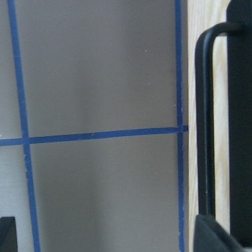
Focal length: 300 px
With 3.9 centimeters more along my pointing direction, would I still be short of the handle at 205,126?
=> yes
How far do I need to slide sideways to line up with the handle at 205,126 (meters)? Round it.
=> right: 0.08 meters
